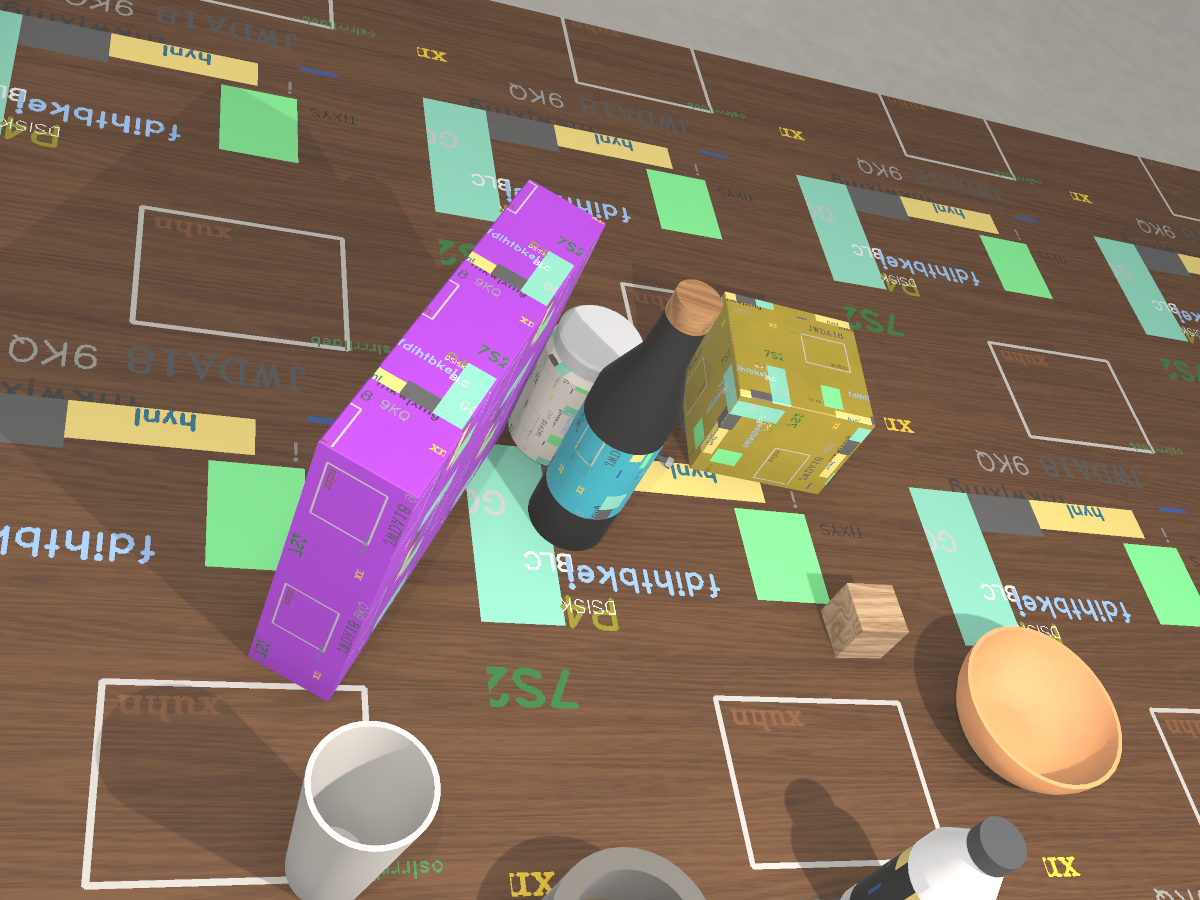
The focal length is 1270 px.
1. Say the depth of the block near (864,621). (in cm) No need to be exact. Return JSON.
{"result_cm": 90}
2. depth from camera for the bottle near (948,865)
(in cm) No need to be exact. Return JSON.
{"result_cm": 72}
3. How much distance separates the camera from the box near (417,439) (cm)? No need to be exact. Return JSON.
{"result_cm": 63}
4. Does the camera see pixel (621,638) from a shorter distance than pixel (852,83)? Return JSON.
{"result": true}
5. Give the 3D distance separating the box near (417,439) and the jar near (567,376). (in cm) No need to be exact. Return JSON.
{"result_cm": 25}
6. So how far is the bottle near (948,865) from the block near (864,621) (cm)? No need to be exact. Return JSON.
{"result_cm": 22}
7. Give the depth of the jar near (567,376) relative to the camera. (in cm) No need to be exact. Return JSON.
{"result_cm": 87}
8. please estimate depth for pixel (961,536)
(in cm) No need to be exact. Return JSON.
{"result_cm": 106}
